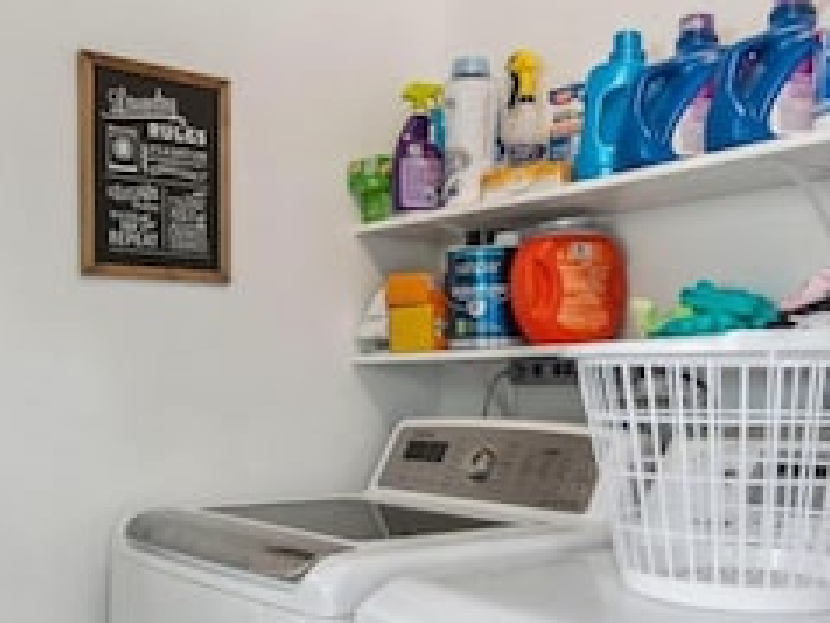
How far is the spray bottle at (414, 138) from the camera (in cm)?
213.1
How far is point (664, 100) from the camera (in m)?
1.747
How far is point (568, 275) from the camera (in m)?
1.896
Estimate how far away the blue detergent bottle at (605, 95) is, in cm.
182.3
